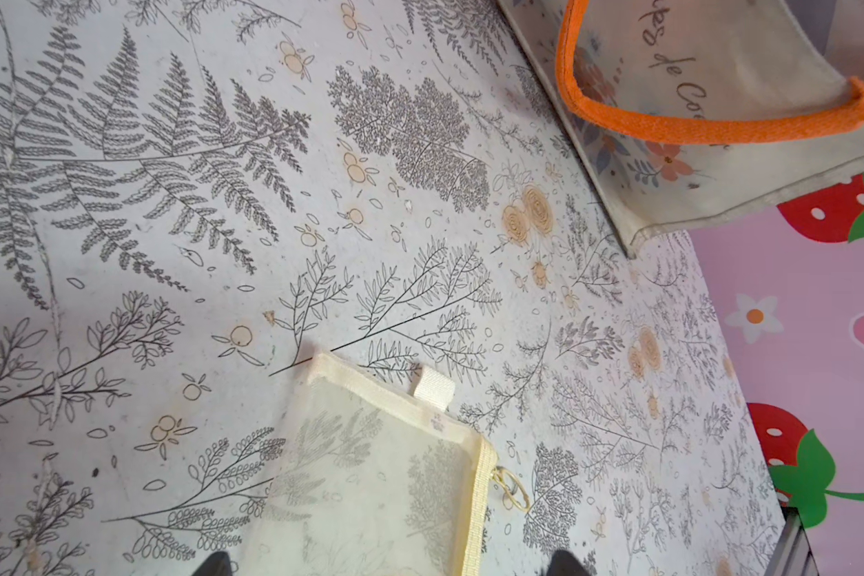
how far forward must the claw go to be level with the cream pencil pouch at column 360, row 470
Use millimeters. -> 84 millimetres
In this wrist-cam shot, is the cream pencil pouch at column 360, row 470 right of the fingers? Reply YES or NO. -> NO
